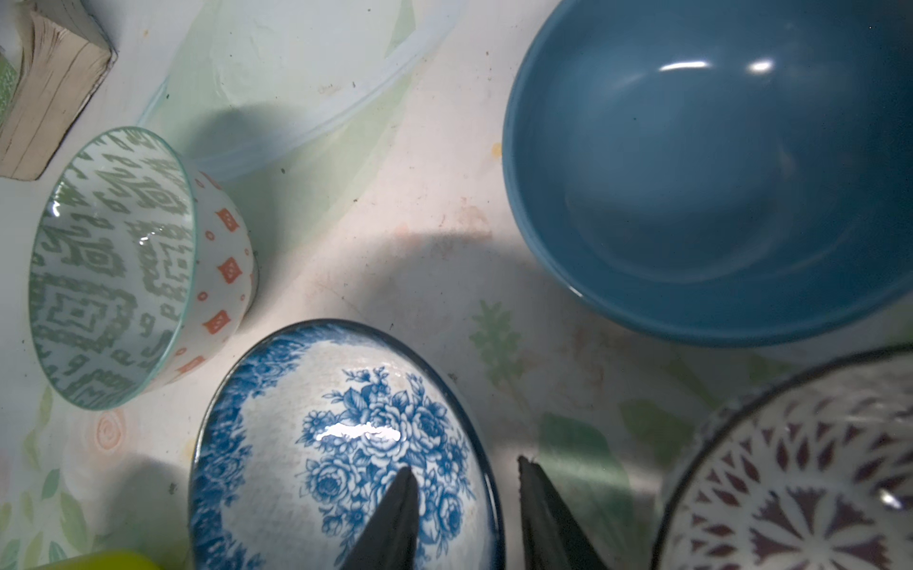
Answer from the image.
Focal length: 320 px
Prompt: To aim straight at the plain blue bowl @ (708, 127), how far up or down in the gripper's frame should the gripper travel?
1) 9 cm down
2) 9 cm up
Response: 2

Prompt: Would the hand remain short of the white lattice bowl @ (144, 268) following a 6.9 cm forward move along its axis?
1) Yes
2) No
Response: 1

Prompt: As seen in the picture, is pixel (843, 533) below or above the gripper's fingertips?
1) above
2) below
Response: 2

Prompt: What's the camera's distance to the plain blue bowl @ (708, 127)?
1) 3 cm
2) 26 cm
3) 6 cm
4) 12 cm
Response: 4

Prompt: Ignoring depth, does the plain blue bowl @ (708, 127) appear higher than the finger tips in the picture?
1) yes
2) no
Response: 1

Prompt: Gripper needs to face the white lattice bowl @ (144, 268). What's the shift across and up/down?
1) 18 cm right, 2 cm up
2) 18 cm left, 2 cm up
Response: 2

